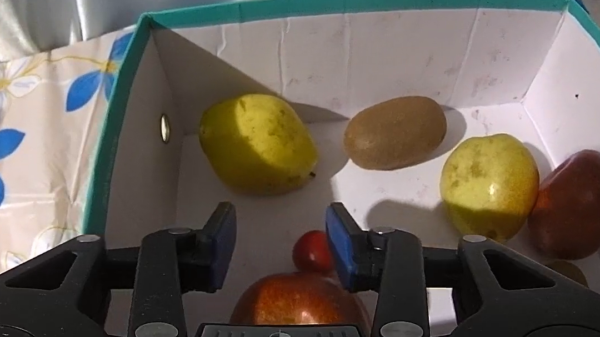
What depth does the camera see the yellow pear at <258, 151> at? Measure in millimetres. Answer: Somewhere near 232 mm.
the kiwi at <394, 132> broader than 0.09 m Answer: no
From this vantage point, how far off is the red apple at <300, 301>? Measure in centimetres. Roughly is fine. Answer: Roughly 16 cm.
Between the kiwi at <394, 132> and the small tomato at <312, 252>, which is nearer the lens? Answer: It's the small tomato.
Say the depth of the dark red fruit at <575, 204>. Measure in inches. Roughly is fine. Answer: The dark red fruit at <575, 204> sits about 7 in away.
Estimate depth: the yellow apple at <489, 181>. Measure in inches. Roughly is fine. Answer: Its depth is about 8 in.
